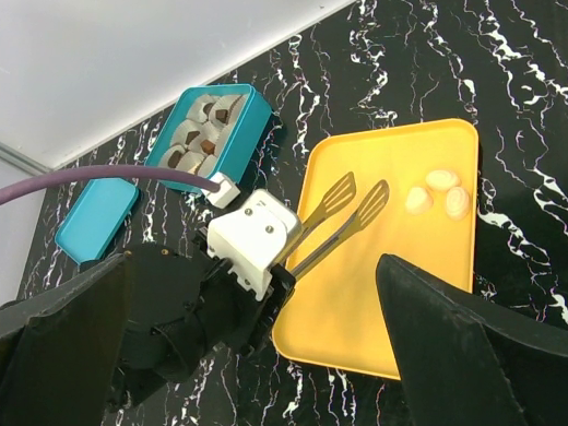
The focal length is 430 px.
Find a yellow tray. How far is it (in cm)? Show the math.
Position in the image: (331, 324)
Endpoints: (360, 371), (407, 126)
Span in the image = sqrt((407 - 360)^2 + (371 - 126)^2) = 249 px
Actual span ≈ 30.7 cm
Distance from the camera = focal length * actual span / span in the image = 430 * 30.7 / 249 = 53.0 cm
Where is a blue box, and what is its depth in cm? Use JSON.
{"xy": [246, 134], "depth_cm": 68.5}
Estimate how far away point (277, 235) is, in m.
0.287
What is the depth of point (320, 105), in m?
0.667
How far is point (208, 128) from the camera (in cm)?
77.2
